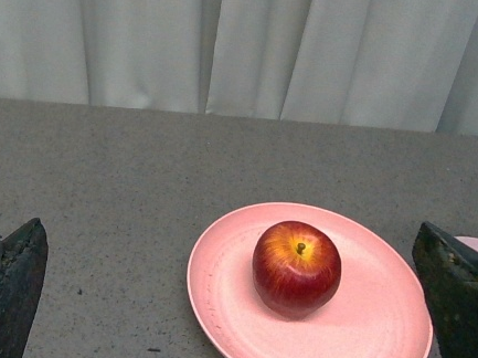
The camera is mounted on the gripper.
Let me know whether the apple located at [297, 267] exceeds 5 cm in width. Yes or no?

Yes.

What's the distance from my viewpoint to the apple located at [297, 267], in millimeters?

379

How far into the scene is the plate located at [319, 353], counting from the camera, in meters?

0.382

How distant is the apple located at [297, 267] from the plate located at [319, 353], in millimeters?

78

